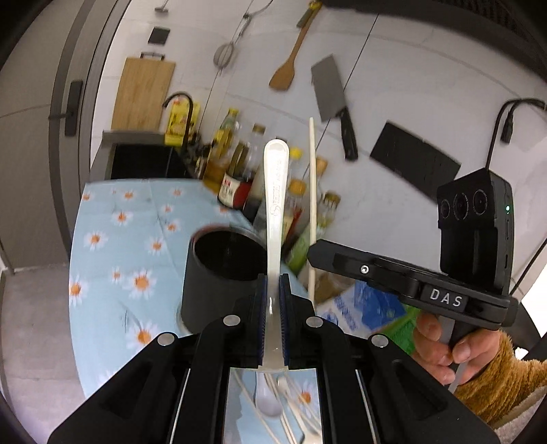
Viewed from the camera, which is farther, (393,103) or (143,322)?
(393,103)

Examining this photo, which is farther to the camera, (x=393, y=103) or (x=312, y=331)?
(x=393, y=103)

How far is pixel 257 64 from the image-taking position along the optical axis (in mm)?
641

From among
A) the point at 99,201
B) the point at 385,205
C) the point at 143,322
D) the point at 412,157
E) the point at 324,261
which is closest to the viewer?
the point at 324,261

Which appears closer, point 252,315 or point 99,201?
point 252,315

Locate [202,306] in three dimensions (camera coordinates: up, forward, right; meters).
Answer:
(-0.099, 0.223, -0.083)

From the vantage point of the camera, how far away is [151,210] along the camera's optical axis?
483 mm

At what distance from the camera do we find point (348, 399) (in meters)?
0.040

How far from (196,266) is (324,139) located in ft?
1.368

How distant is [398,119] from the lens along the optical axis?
331 mm

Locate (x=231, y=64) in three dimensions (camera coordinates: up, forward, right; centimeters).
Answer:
(74.9, 78.0, -20.0)

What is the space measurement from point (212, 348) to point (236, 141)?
2.076 ft

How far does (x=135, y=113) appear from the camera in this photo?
761 mm

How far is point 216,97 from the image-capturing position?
2.906ft

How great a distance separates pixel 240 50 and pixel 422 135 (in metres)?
0.865

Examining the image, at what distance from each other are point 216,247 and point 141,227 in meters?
0.272

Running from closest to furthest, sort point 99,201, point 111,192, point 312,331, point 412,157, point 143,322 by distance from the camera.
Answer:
1. point 312,331
2. point 143,322
3. point 412,157
4. point 99,201
5. point 111,192

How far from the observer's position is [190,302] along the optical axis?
23.4 centimetres

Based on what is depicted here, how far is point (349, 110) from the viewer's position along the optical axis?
1.348ft

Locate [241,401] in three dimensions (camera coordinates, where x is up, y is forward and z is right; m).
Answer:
(-0.252, 0.216, -0.047)

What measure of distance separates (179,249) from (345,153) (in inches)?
16.18

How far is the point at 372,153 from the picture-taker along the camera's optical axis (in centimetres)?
38.0

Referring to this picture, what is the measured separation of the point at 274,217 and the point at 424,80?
0.433 meters
